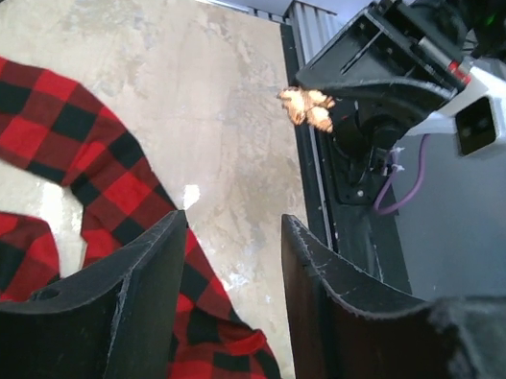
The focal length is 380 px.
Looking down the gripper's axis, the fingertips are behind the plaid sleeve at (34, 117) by 22.8 centimeters.
